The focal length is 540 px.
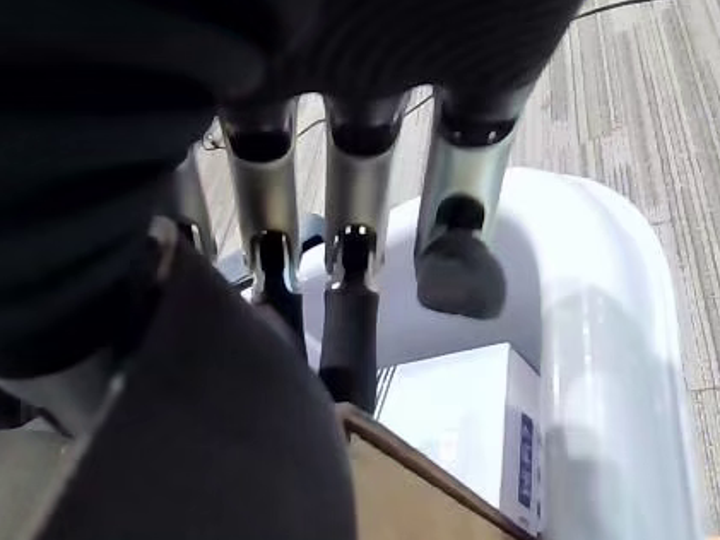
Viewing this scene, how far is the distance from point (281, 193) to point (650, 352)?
14.8 cm

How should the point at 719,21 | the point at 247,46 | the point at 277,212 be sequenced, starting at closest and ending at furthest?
the point at 247,46 → the point at 277,212 → the point at 719,21

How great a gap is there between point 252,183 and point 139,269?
0.05 m

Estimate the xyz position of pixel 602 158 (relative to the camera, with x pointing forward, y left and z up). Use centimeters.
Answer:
(84.9, -32.6, 14.7)

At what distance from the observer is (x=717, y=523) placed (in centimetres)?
51.8

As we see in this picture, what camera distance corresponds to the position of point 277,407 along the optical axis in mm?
91

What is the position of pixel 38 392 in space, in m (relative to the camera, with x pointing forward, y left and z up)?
(0.089, 0.058, -0.022)

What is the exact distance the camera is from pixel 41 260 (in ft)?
0.23

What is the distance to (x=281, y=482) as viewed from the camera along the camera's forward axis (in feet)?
0.29

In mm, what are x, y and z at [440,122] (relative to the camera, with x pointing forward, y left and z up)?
(118, -15, 29)

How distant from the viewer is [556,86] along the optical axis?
97.2 cm

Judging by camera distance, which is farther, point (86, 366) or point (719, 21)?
point (719, 21)

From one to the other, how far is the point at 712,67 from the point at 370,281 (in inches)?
34.36

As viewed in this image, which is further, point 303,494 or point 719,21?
point 719,21

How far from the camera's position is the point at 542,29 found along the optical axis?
0.09 m

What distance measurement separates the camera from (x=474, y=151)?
0.12m

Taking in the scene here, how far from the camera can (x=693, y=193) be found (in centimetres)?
74.4

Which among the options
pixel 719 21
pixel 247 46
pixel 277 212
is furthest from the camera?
pixel 719 21

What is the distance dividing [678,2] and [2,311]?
1.08 metres

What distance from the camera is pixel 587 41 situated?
0.99m

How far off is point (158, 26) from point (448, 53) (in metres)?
0.04

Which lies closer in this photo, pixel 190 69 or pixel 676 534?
pixel 190 69

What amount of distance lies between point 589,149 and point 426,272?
0.81m
